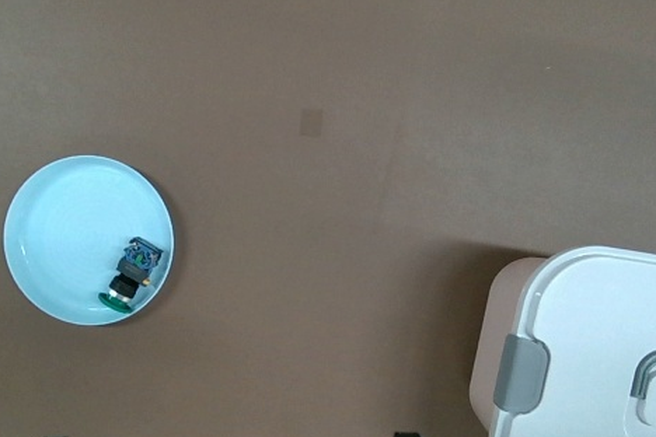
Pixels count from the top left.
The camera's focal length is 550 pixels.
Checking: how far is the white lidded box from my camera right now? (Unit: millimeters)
~453 mm.
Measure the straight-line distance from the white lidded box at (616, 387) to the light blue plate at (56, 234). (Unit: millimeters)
~564 mm.
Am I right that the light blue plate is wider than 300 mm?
No.
